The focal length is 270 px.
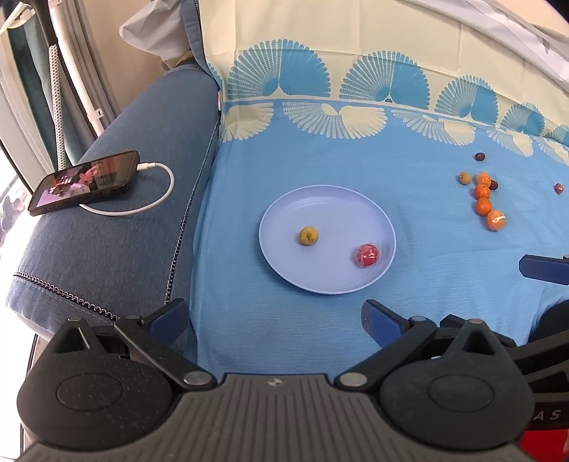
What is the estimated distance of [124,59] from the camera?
0.68m

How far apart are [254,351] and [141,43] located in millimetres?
755

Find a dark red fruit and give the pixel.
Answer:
(558, 188)

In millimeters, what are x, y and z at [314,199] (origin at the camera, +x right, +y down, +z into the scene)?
(63, -64, 436)

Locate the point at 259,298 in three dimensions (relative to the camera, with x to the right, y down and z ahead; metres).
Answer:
(-0.023, 0.080, 0.340)

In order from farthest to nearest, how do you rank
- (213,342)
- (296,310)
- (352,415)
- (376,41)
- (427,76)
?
(427,76), (376,41), (296,310), (213,342), (352,415)

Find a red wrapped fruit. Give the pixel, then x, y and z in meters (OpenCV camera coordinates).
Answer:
(367, 255), at (0.124, 0.024, 0.346)

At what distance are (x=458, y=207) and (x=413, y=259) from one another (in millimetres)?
180

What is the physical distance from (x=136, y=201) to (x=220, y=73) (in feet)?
1.56

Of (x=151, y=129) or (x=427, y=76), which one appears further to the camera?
(x=427, y=76)

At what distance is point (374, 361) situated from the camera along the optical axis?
0.07m

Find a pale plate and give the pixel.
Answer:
(285, 213)

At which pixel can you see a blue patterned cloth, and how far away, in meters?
(320, 160), 0.524 meters

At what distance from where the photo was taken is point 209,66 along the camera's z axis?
562 millimetres

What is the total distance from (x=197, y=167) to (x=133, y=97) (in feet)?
2.25

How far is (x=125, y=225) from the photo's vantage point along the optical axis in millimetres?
257

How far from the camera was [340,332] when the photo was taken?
0.30m

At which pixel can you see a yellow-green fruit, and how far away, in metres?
(308, 235), 0.377 metres

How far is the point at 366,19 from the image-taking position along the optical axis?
470mm

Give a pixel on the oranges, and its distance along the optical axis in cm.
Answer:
(484, 206), 39.1 cm

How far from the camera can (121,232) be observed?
251 millimetres

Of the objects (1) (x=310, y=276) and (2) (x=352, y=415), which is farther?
(1) (x=310, y=276)

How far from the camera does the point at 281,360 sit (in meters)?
0.29
